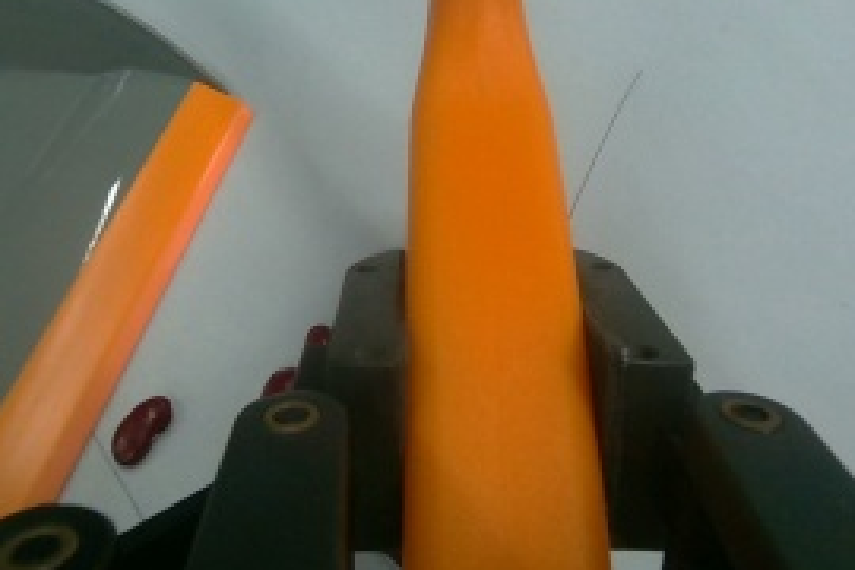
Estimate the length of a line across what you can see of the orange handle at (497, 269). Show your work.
Physical size ≈ 2.2 cm
Endpoints: (410, 269), (574, 269)
Apparent size = 574 - 410 = 164 px
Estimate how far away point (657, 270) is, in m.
0.170
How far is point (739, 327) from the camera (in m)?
0.164
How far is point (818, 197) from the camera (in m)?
0.184
